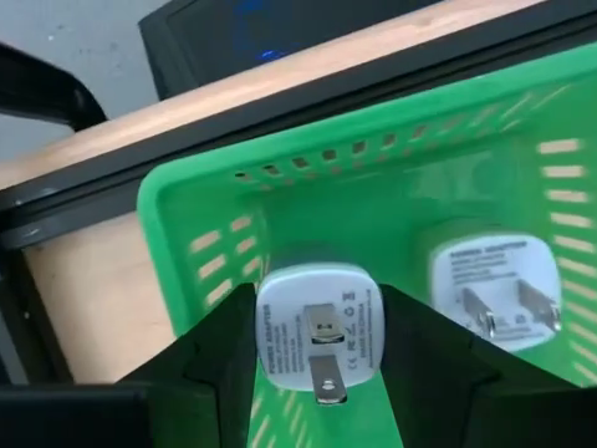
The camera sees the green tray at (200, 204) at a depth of 10cm.
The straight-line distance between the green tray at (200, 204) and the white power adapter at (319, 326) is 4cm.
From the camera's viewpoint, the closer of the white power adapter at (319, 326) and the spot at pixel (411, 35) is the white power adapter at (319, 326).
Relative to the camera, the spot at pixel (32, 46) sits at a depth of 97cm.
